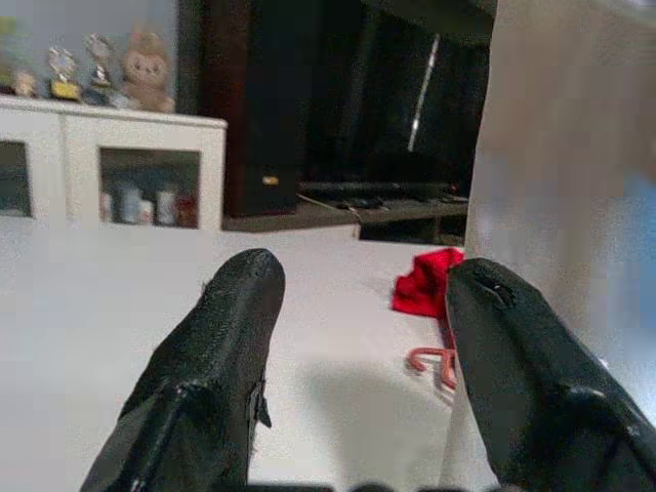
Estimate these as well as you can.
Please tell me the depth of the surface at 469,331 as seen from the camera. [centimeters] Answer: Estimated at 8.7 centimeters.
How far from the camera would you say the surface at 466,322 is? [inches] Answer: 3.5 inches or so.
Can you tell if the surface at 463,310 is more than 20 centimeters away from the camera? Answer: no
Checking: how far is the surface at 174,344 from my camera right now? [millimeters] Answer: The surface at 174,344 sits about 65 millimeters away.
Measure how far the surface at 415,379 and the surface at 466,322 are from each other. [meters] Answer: Around 0.317 meters, point to point.
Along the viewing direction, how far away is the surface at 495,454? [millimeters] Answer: About 73 millimeters.
